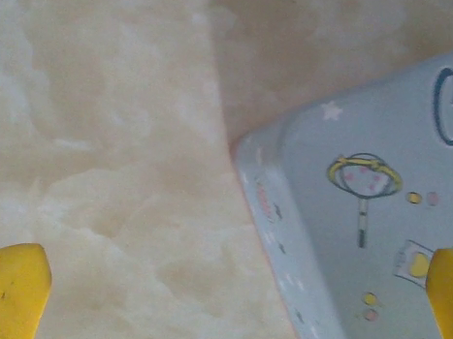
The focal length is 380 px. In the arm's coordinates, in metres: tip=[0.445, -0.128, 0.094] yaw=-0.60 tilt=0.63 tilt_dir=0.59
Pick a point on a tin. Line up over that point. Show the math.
Tin: pixel (397, 211)
Spot straight below the gripper: (191, 226)
Gap right in the image ≈ 0.047 m
Gap up in the image ≈ 0.013 m
Image right, in the arm's axes = (cos(yaw), sin(yaw)) = (cos(-0.60), sin(-0.60)) = (0.825, -0.565)
Image up, in the arm's axes = (-sin(yaw), cos(yaw)) = (0.565, 0.825)
Move = gap right × image right + gap up × image up = 0.047 × (0.825, -0.565) + 0.013 × (0.565, 0.825) = (0.046, -0.016) m
Goal = tip + move = (0.445, -0.128) + (0.046, -0.016) = (0.491, -0.144) m
Distance to move = √(0.046² + (-0.016)²) = 0.049 m
Lined up to begin with (within 0.02 m)? 0.049 ≥ 0.02, so no
